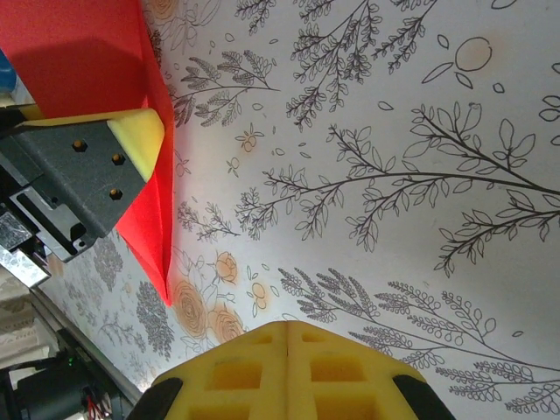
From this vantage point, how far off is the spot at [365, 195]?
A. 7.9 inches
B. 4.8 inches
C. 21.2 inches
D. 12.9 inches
B
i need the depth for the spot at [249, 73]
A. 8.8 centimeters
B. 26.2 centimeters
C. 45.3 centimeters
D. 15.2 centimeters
D
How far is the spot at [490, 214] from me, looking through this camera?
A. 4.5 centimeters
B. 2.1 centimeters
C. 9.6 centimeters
C
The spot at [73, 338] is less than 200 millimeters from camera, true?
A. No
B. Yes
A
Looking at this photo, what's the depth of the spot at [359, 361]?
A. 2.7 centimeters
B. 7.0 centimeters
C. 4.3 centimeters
B
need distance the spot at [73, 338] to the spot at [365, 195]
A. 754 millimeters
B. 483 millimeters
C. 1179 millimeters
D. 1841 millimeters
B
